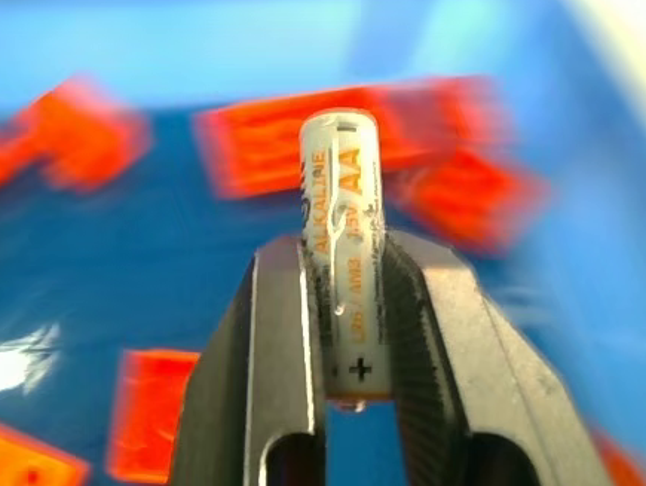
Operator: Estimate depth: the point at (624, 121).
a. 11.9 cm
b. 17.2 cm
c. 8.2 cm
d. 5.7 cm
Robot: b
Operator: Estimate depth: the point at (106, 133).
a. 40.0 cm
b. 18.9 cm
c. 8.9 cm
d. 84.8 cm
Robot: b
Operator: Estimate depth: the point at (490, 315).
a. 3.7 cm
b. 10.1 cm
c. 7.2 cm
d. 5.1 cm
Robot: c
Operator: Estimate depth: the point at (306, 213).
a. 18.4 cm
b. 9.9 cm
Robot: b
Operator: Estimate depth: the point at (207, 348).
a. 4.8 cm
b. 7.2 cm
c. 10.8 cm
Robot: b
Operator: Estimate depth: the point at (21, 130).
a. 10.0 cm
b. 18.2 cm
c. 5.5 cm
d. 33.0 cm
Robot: b
